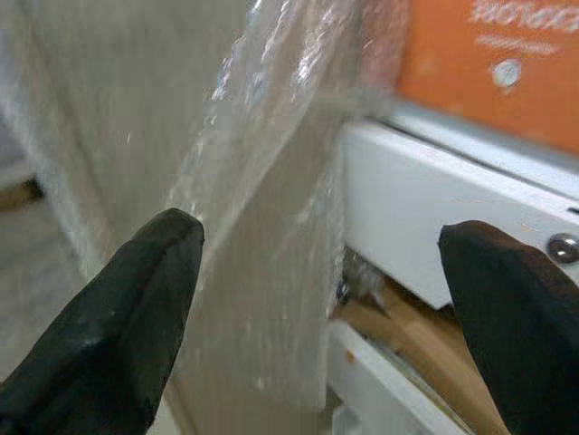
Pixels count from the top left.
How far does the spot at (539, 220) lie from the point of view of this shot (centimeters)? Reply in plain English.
It's 25 cm away.

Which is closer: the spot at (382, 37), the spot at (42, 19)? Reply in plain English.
That's the spot at (42, 19).

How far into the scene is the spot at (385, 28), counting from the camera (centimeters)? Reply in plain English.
Roughly 28 cm from the viewpoint.

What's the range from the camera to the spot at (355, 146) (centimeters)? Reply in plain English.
33 cm from the camera.

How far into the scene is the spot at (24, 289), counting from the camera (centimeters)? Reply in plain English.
I'd estimate 89 cm.

